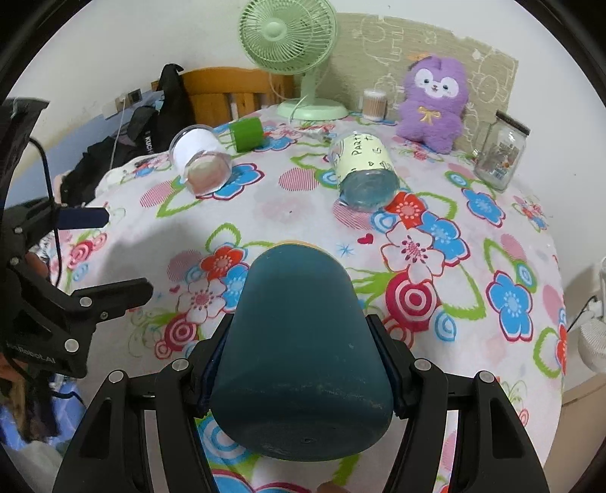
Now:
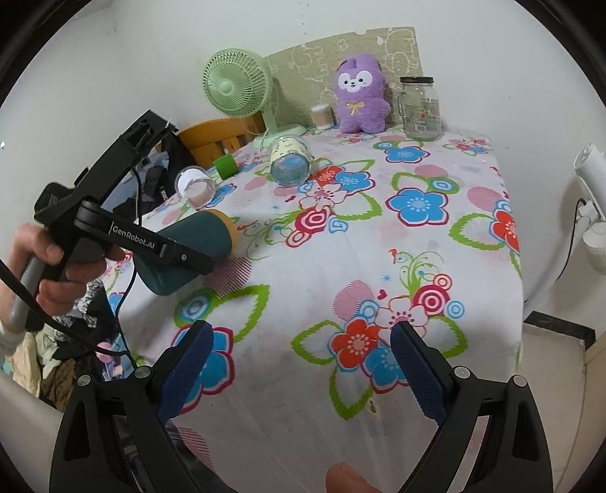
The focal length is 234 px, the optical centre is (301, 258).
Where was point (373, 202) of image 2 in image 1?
[475, 288]
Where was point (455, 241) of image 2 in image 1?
[535, 365]
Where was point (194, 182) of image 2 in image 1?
[204, 155]
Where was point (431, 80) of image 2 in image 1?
[527, 132]
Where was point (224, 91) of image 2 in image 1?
[268, 34]
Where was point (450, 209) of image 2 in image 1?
[533, 318]
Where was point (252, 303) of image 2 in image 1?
hidden
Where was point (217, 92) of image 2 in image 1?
[258, 32]
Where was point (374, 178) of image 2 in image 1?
[466, 240]
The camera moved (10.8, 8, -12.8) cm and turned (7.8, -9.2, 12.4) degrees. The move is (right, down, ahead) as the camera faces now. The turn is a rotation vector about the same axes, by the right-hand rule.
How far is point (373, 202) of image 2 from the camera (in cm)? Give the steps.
In image 1: (475, 288)
Lens distortion: too large to triangulate
Depth by eye ≈ 27.2 cm
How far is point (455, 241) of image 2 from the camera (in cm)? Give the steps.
In image 1: (535, 365)
Lens distortion: too large to triangulate
Depth by eye ≈ 19.4 cm
